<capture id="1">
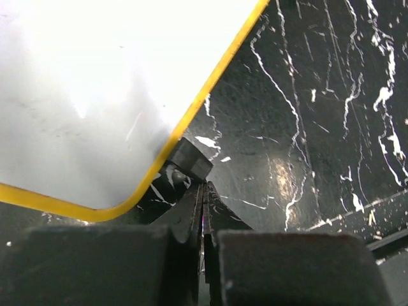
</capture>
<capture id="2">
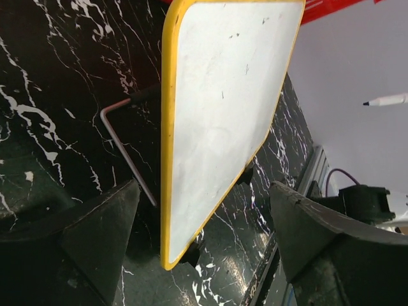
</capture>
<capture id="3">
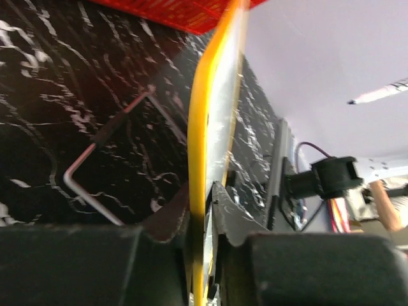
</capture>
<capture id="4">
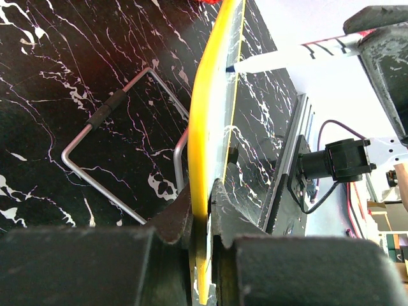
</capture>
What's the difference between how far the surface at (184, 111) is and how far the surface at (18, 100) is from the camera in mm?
141
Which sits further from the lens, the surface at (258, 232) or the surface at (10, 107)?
surface at (10, 107)
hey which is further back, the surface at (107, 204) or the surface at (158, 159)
surface at (158, 159)
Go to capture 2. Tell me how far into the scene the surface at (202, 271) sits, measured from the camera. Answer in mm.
280
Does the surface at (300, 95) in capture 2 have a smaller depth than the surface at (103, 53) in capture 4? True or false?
False
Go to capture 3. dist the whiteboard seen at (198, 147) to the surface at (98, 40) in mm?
234
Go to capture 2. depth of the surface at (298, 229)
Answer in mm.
99
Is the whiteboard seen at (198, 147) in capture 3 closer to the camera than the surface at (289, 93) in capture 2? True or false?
True
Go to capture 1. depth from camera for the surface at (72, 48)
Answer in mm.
128
